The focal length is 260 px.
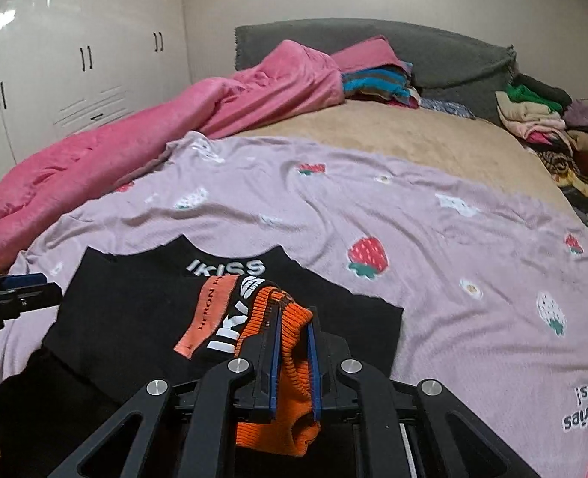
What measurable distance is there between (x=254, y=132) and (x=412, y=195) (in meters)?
0.61

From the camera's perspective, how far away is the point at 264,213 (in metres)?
0.38

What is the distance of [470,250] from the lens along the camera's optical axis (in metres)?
0.31

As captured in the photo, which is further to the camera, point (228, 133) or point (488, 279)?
point (228, 133)

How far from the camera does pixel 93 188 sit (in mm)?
480

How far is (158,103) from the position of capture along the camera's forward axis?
2.10 metres

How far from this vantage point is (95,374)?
16.6 cm

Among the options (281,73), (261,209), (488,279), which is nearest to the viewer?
(488,279)

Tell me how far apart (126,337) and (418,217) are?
41.5cm

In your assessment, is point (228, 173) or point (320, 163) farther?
point (320, 163)

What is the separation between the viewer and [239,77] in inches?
48.55

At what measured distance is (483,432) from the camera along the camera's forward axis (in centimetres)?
3.9

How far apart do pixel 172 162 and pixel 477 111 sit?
183.5 cm

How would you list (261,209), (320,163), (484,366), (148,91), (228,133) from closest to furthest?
(484,366), (261,209), (320,163), (228,133), (148,91)

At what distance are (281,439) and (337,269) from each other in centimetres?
22.7

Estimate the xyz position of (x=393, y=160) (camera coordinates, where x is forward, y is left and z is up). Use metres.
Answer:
(0.539, -0.222, 0.176)

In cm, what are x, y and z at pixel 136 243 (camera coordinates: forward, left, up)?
(34.2, 23.6, -0.5)

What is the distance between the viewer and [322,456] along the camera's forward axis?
5.46 inches

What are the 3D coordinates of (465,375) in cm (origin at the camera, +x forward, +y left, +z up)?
(18.2, -16.1, -12.5)

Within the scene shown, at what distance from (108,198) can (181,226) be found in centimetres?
30.0

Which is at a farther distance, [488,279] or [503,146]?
[503,146]

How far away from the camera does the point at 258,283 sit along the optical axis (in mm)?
152

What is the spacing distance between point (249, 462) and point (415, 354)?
0.562 feet
